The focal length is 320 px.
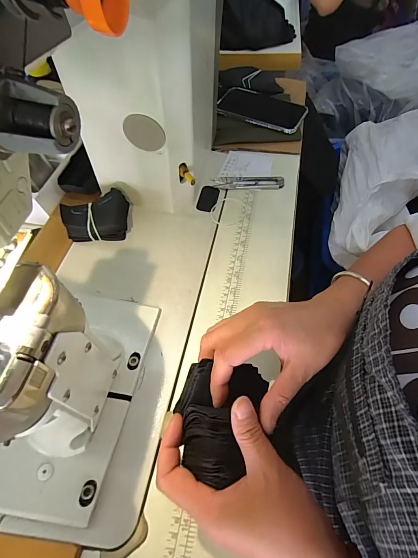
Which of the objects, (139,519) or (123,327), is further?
(123,327)

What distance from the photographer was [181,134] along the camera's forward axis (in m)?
0.367

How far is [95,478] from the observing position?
324mm

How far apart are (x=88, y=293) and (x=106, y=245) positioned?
0.073 meters

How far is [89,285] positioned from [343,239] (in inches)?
14.45

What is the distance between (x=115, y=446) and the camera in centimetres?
33.8

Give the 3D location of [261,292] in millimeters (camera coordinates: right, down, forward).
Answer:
(70, 14, 405)

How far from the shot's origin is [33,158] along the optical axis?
0.470 meters

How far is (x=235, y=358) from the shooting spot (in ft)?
0.853

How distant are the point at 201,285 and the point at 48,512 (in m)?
0.249

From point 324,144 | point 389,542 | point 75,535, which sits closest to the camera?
point 389,542

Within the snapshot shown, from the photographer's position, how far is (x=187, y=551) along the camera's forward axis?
0.972 ft

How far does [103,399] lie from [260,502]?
193mm

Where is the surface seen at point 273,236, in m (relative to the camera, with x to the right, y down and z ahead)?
(0.095, -0.065, 0.445)

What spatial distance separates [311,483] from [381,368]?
268 mm

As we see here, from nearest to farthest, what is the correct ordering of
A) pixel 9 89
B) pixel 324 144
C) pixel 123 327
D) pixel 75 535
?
pixel 9 89, pixel 75 535, pixel 123 327, pixel 324 144

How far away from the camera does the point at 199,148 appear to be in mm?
537

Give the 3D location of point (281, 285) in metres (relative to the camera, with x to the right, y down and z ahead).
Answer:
(0.096, 0.006, 0.406)

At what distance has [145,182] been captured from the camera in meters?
0.434

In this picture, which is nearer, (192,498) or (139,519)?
(192,498)

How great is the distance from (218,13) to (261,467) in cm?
49.4

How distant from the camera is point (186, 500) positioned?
0.788 ft

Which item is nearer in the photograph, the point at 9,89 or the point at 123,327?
the point at 9,89
